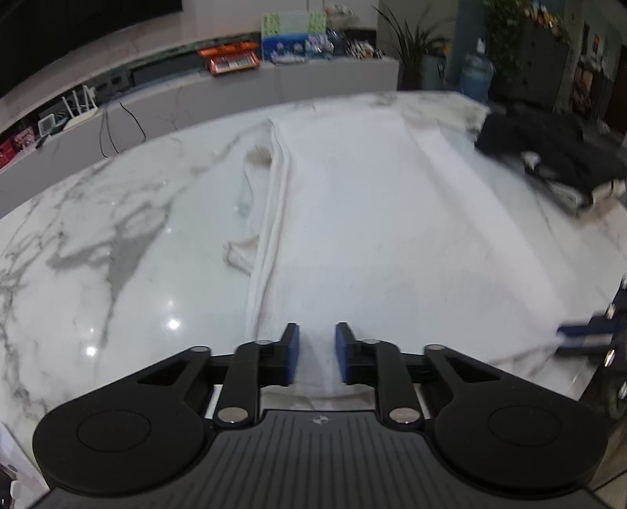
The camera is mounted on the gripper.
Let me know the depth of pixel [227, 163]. About 327 mm
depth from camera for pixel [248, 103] About 1278 mm
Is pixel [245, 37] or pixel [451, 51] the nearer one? Pixel [245, 37]
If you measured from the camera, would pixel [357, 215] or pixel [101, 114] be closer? Pixel [357, 215]
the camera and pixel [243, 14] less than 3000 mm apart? Yes
